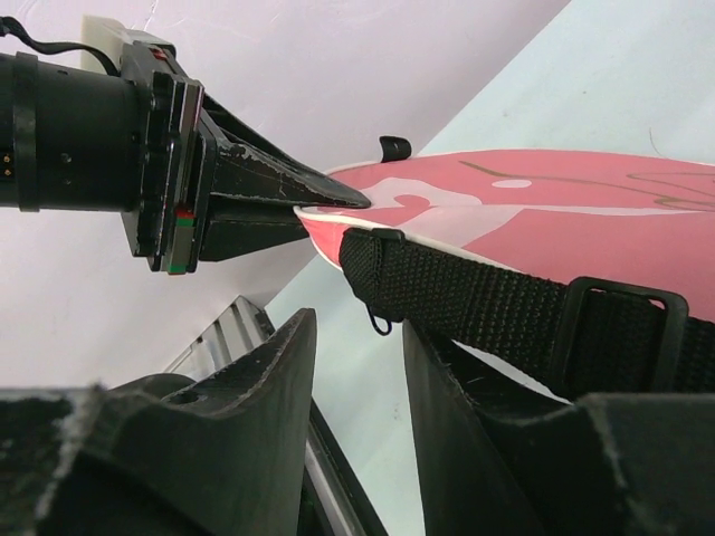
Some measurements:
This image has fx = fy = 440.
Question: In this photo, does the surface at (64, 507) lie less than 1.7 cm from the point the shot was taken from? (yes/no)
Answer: no

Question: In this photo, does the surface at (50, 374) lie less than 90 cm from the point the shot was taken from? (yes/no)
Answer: yes

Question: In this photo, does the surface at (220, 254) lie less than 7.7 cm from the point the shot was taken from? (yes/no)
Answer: no

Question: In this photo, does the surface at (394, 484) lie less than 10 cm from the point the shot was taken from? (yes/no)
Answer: no

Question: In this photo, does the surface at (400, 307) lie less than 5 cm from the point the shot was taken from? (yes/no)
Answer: no

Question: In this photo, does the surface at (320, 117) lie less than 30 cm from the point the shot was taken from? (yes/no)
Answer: no

